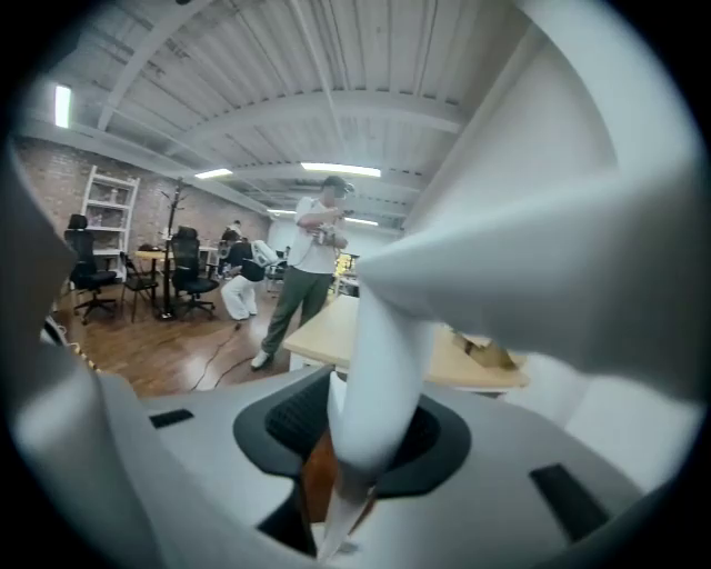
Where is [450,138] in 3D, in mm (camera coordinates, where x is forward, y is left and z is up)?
(1708, -1346, 1993)

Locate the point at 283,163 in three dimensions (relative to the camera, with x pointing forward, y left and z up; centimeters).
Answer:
(323.4, 161.6, 271.5)

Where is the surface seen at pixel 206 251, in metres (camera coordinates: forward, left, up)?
(3.906, 4.308, 0.864)

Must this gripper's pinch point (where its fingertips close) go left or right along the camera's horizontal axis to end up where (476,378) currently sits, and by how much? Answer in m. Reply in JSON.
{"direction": "right", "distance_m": 0.467}

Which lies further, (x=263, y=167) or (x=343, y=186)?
(x=263, y=167)

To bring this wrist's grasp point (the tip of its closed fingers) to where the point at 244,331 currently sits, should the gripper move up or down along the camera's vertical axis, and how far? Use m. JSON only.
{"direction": "down", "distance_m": 0.573}

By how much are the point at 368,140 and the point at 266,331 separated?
3243mm

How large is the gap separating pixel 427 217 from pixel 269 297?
3507mm

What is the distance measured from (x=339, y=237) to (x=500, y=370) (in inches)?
52.02

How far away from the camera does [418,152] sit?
89.08 inches

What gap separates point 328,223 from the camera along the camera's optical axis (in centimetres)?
121.0

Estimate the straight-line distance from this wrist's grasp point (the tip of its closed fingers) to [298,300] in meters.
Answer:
1.376

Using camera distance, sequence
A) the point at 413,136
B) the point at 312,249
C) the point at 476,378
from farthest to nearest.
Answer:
1. the point at 413,136
2. the point at 312,249
3. the point at 476,378

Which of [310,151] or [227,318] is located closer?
[227,318]

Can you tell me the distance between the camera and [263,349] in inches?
54.06

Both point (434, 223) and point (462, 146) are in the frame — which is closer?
point (462, 146)

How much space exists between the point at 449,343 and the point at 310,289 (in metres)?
1.116

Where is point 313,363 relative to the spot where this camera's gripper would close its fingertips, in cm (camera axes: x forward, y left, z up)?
(43.4, 13.3, -23.6)

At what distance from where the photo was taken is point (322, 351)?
0.540 m

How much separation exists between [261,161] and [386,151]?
2.891m

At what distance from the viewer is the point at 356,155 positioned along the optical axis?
2.694m

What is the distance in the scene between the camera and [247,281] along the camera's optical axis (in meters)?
2.093

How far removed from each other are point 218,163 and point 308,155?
8.737 ft

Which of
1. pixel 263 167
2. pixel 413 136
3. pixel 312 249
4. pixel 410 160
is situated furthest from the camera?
pixel 263 167

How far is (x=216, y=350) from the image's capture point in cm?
129.6

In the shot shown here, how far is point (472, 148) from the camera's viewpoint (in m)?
1.186

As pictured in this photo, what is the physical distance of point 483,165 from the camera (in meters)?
1.027
